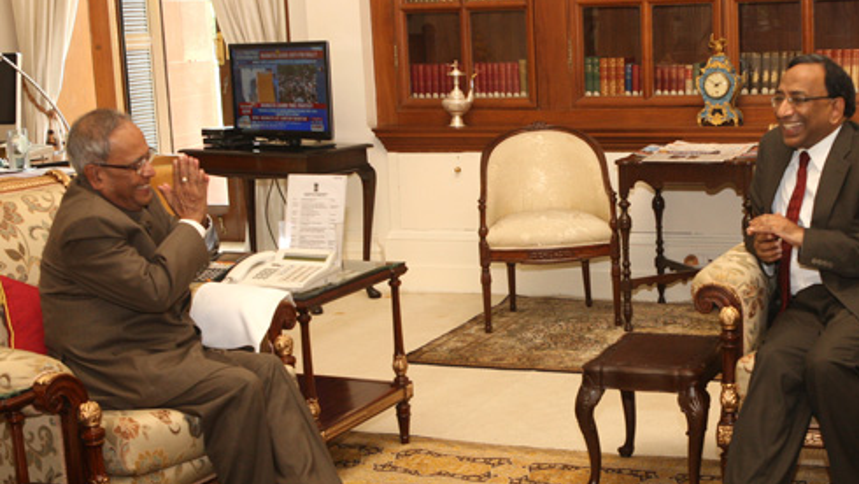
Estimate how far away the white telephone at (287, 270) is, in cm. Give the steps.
Opposite edges: (230, 271), (334, 270)
True size across the line of sight ≈ 33.2 cm
Size in the image = √((334 - 230)² + (271 - 270)²) = 104 px
Focal length ≈ 1310 px
Depth = focal length × true size / size in the image = 1310 × 33.2 / 104 = 418.2 cm
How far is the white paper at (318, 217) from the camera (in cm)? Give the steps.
Opposite edges: (337, 175), (338, 260)
True size across the line of sight ≈ 27.3 cm
Size in the image = √((338 - 337)² + (260 - 175)²) = 85 px
Depth = focal length × true size / size in the image = 1310 × 27.3 / 85 = 420.7 cm
